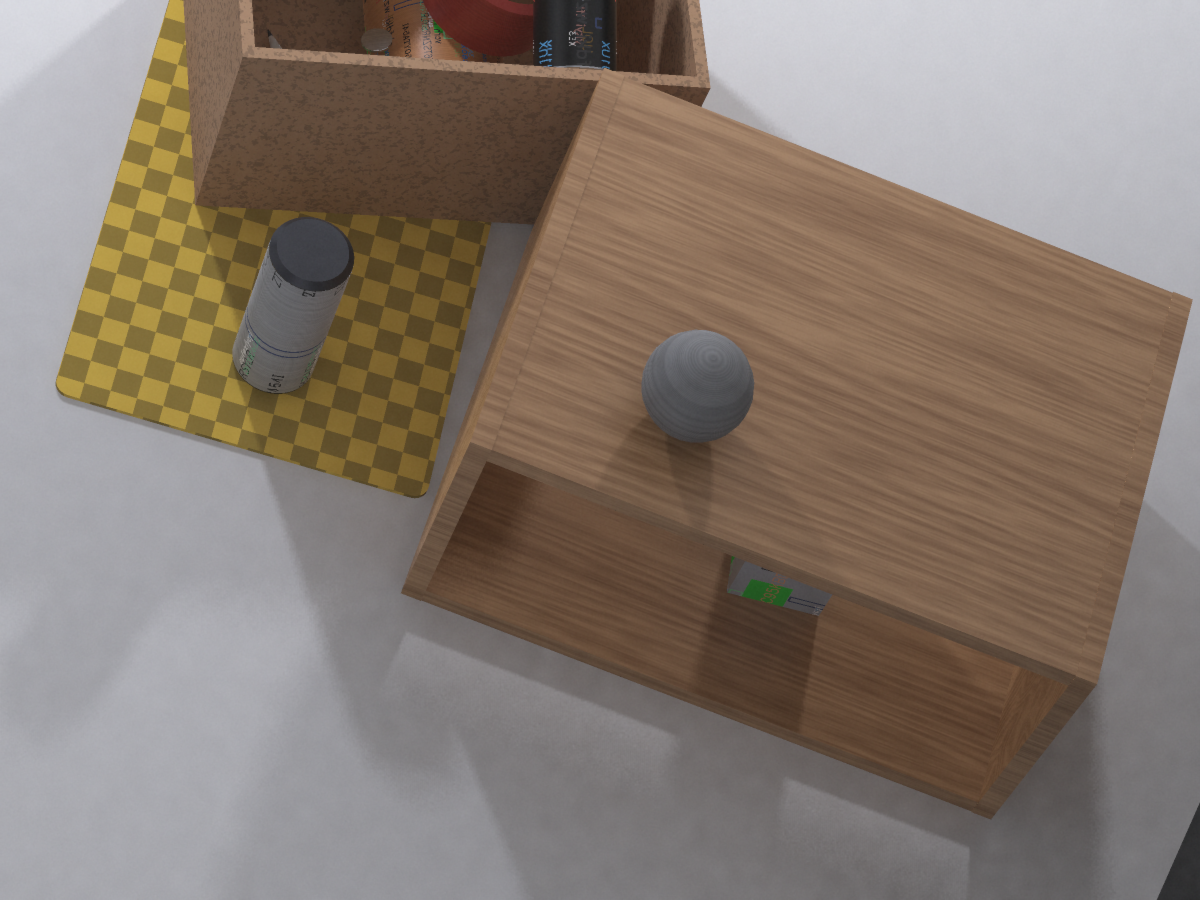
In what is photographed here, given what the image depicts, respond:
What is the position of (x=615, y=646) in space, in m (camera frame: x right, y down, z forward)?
(0.010, 0.123, 2.686)

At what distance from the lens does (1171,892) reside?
2.669m

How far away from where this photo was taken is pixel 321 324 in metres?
2.659

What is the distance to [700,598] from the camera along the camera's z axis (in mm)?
2719

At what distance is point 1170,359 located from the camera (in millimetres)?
2679

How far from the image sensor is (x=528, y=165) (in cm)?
277.7

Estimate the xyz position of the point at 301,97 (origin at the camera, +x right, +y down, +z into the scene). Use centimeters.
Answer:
(-18.6, -22.0, 268.4)

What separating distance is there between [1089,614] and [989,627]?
66 millimetres

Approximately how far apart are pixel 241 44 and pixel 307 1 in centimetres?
24.2

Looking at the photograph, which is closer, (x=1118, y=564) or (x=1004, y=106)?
(x=1118, y=564)

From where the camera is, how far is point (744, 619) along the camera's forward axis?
107.05 inches

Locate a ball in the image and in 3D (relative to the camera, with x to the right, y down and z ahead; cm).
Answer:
(697,386), at (5.7, -3.7, 250.6)

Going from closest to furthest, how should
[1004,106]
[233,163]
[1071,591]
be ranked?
[1071,591]
[233,163]
[1004,106]

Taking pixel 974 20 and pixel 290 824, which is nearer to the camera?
pixel 290 824

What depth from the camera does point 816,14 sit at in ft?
9.817

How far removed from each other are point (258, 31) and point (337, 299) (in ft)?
0.954

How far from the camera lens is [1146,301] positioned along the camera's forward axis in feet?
8.849

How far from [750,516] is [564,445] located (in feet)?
0.387
